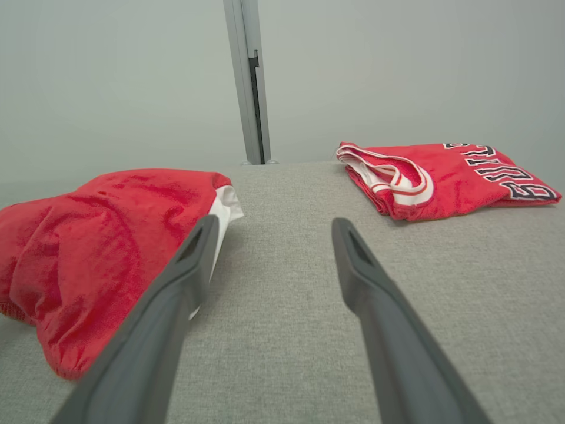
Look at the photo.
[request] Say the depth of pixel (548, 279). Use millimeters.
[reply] 235 millimeters
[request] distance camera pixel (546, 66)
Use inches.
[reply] 23.8 inches
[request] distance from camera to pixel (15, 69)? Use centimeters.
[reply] 66.4 centimeters
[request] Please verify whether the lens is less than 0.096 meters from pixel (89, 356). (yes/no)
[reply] no
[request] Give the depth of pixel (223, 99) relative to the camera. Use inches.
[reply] 26.8 inches
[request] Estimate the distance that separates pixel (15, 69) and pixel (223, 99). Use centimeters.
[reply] 52.1 centimeters
